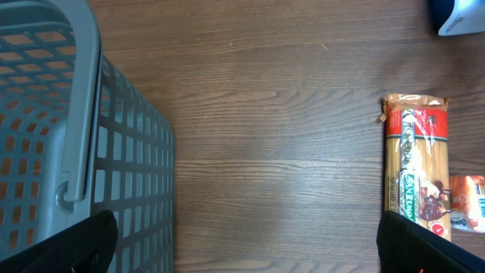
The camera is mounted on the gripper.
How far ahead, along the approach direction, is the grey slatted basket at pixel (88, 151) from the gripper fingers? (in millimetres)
69 millimetres
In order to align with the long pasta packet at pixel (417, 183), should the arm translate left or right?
right
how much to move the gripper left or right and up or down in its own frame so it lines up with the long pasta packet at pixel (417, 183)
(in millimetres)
right 255 millimetres, then down 146 millimetres
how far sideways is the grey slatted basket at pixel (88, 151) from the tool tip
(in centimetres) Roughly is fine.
left 10 centimetres
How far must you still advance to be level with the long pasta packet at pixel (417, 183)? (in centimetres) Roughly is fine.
22 centimetres
